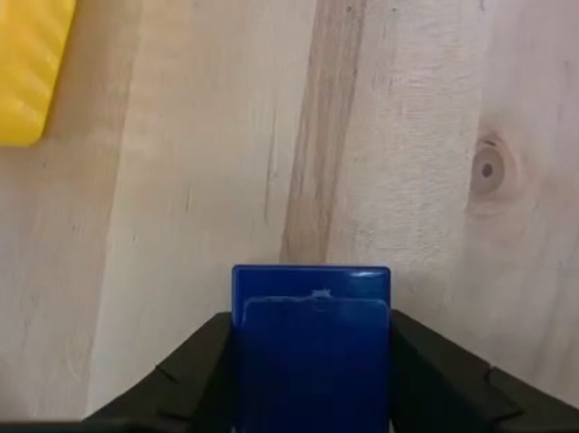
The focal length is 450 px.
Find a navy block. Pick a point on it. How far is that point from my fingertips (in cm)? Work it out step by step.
Where the fingertips would meet: pixel (312, 328), depth ≈ 11.0 cm
Navy block: pixel (310, 370), depth ≈ 8.4 cm
Ahead = object depth − fingertip depth = 8.4 − 11.0 = -2.6 cm
Right of the fingertips ≈ -0.3 cm
Down from the fingertips ≈ 0.4 cm
Straight-line distance = √(ahead² + right² + down²) = √((-2.6)² + (-0.3)² + 0.4²) = 2.6 cm
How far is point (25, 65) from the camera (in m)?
0.088
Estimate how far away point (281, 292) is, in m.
0.085
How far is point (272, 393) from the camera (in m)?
0.084
